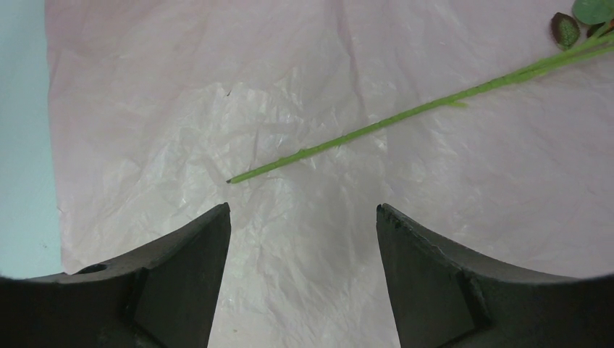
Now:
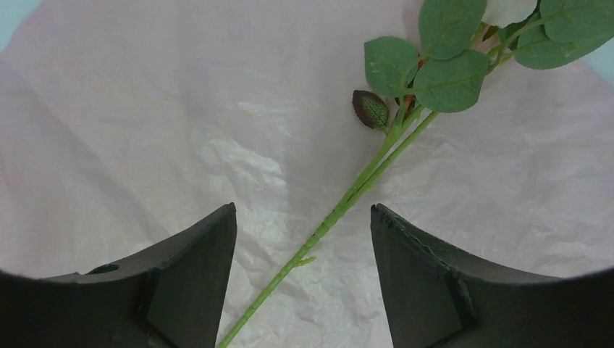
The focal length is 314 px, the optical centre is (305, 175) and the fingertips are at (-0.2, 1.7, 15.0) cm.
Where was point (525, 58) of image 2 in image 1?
out of view
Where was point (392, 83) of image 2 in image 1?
[597, 15]
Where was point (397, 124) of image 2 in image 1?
[590, 39]
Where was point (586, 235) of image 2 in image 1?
out of view
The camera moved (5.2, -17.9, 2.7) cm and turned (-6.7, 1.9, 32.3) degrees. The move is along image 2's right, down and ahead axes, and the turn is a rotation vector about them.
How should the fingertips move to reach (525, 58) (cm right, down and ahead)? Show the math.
In image 1: out of view, so can't triangulate
Depth by eye ≈ 15.2 cm
Right of the camera ≈ 10.8 cm
Down from the camera ≈ -5.7 cm
Offset = (right, down, depth) - fingertips = (10.8, -5.7, 15.2) - (-0.2, 1.7, 15.0) = (11.0, -7.4, 0.2) cm
Between the fingers? no
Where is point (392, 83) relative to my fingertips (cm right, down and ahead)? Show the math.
In image 1: (597, 15)
Lens distortion: small
Corrected for the turn = (597, 15) rotated by (6.7, -1.9, -32.3) degrees = (457, -171)
Disparity in y = -171 - 83 = -254 px
Pixels from centre = -171 - 175 = -346 px
Depth = (focal length × move down - pixels from centre × move ahead) / disparity = (314 × (-17.9) - (-346) × 2.7) / (-254) = (-5620.6 - (-934.2)) / (-254) = -4686.4 / (-254) = 18.5 cm
Right of the camera = (x - centre x) × depth / focal length = (392 - 305) × 18.5 / 314 = 5.1 cm
Down from the camera = (y - centre y) × depth / focal length = (83 - 175) × 18.5 / 314 = -5.4 cm
Offset = (right, down, depth) - fingertips = (5.1, -5.4, 18.5) - (-0.2, 1.7, 15.0) = (5.3, -7.1, 3.5) cm
Between the fingers? no
